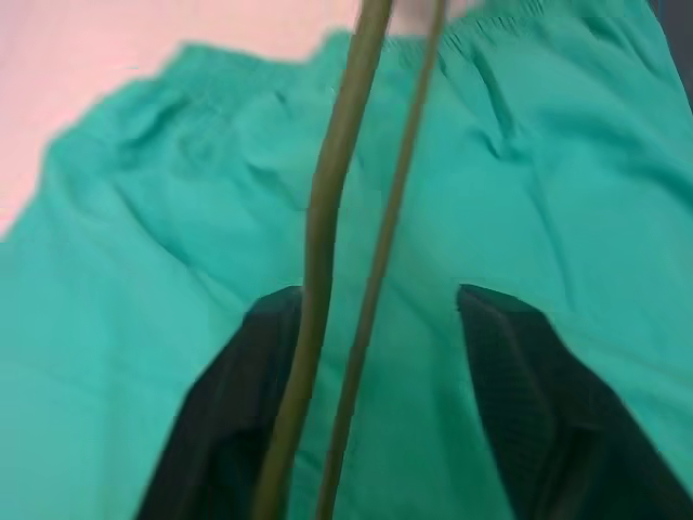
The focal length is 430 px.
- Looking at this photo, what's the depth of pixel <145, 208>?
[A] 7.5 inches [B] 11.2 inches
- [A]
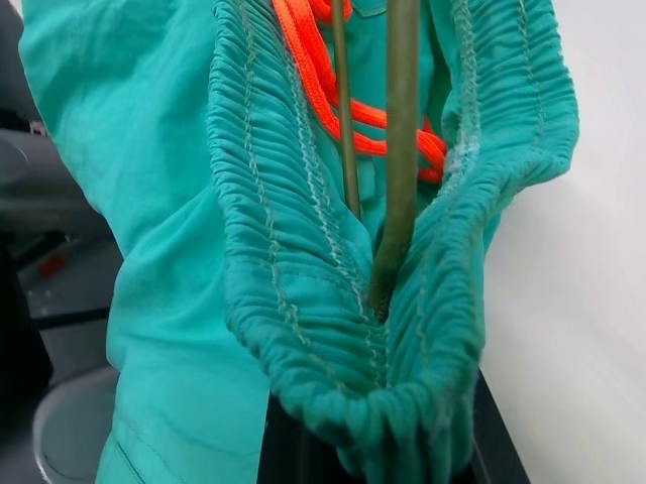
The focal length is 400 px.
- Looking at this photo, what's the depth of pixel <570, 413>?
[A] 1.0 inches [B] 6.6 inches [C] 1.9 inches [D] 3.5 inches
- [B]
